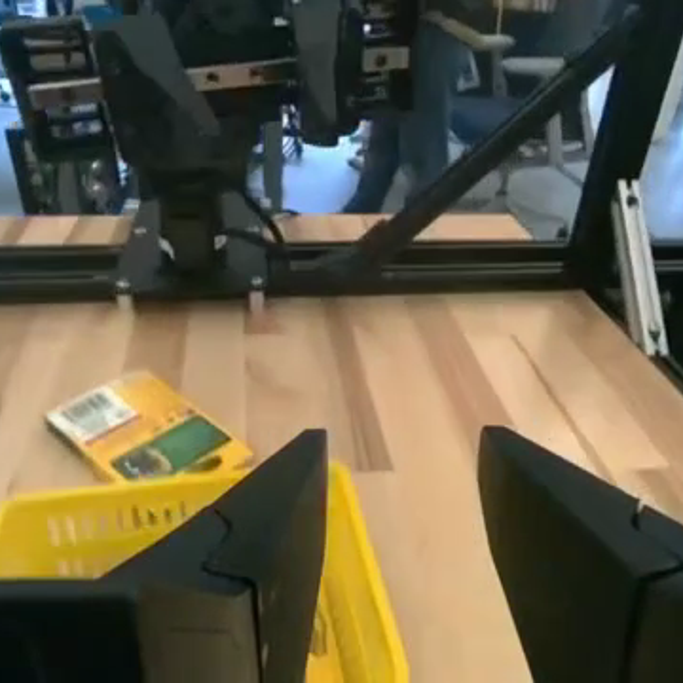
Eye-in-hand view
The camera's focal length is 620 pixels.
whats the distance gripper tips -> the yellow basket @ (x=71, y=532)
The gap between the jaw tips and the yellow basket @ (x=71, y=532) is about 22 centimeters.

